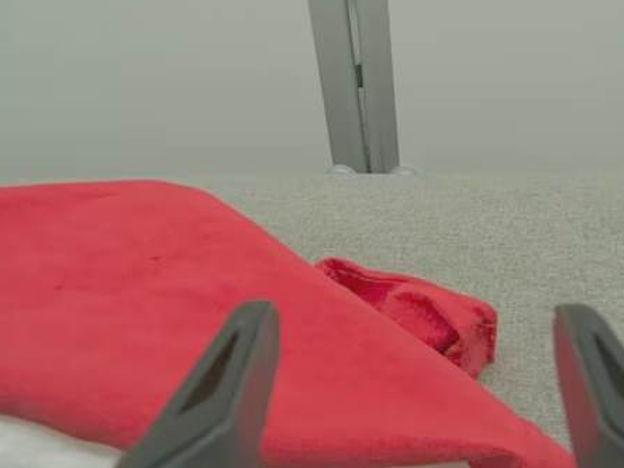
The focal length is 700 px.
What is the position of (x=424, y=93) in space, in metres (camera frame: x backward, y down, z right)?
(-0.713, -0.144, 0.117)

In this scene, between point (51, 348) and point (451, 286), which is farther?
point (451, 286)

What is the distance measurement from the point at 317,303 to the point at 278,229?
0.510 feet

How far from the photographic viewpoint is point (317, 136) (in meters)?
0.76

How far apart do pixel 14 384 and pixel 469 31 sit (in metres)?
0.58

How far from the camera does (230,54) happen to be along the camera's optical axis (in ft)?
2.43

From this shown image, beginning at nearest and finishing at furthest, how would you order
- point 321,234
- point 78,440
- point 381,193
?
point 78,440, point 321,234, point 381,193

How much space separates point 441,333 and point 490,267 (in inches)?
3.31

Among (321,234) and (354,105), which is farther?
(354,105)

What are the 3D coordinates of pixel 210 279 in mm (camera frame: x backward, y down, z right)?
(-250, 16, -35)

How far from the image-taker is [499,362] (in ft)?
0.86

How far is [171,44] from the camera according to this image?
2.459ft

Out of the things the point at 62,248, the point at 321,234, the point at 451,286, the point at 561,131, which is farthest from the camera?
the point at 561,131

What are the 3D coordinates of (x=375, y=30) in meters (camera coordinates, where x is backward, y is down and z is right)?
(-0.695, -0.201, 0.064)

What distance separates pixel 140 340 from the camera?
23.0 cm

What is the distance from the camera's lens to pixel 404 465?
0.18m

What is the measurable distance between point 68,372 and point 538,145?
1.983ft

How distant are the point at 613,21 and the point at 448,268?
435mm

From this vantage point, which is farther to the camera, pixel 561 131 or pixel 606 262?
pixel 561 131

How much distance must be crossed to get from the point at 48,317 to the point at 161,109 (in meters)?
0.58

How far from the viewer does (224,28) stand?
0.73 metres

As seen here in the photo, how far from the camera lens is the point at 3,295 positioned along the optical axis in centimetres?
24.9

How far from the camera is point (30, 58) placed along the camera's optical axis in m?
0.80
